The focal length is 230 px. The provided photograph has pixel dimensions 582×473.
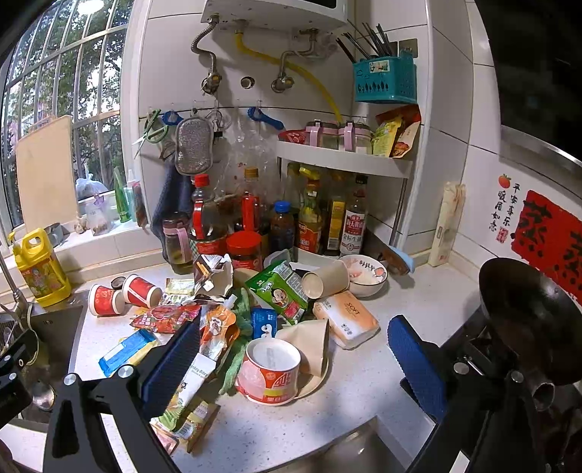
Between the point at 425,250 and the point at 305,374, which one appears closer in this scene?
the point at 305,374

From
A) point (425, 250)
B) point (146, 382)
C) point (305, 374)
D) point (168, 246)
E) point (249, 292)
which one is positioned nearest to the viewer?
point (146, 382)

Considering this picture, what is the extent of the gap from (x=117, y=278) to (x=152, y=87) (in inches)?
19.92

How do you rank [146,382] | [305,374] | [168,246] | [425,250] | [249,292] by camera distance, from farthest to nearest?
[425,250]
[168,246]
[249,292]
[305,374]
[146,382]

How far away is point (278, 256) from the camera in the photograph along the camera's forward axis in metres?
0.552

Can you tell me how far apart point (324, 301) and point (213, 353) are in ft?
0.753

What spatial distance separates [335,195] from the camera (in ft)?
1.984

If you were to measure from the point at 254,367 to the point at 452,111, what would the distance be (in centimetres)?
74.5

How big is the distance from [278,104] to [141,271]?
1.982ft

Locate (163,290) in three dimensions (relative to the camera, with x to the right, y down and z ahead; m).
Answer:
(-0.316, 0.126, 0.503)

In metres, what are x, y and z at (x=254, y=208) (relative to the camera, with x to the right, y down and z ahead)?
(-0.087, -0.067, 0.547)

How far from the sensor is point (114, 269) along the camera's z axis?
53.4cm

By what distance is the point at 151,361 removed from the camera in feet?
0.229

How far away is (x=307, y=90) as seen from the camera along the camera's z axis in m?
0.581

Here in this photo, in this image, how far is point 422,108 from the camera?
0.435 metres

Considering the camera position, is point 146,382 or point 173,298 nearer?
point 146,382

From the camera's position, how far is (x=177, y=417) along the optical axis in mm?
216

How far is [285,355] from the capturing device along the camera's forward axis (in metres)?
0.310

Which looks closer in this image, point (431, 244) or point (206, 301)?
point (206, 301)

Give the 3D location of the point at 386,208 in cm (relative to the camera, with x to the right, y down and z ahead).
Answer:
(26.2, -8.1, 60.0)

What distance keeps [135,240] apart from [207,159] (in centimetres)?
30.6

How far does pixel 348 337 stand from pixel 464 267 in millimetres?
551

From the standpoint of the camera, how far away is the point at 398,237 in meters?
0.596
